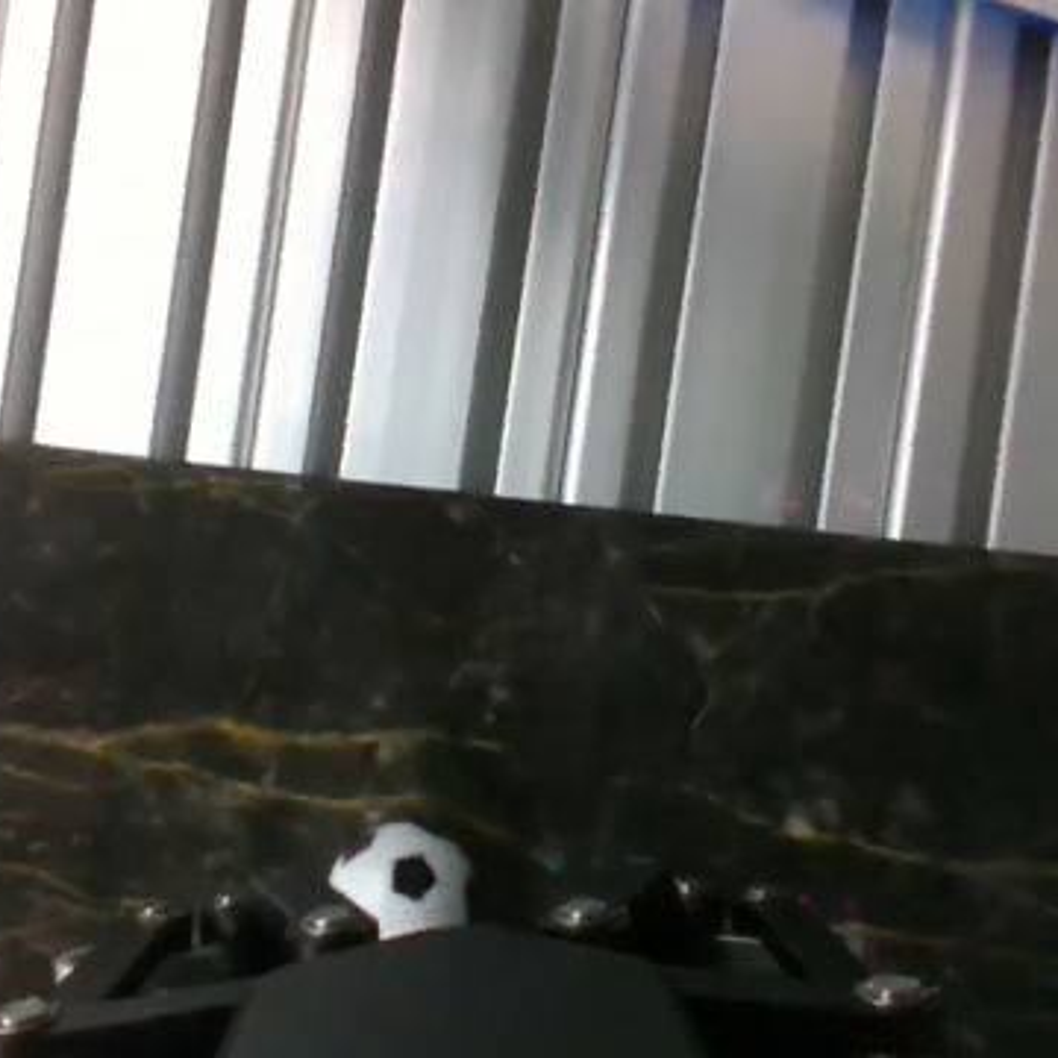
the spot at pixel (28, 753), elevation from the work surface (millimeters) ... 0
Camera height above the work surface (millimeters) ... 330
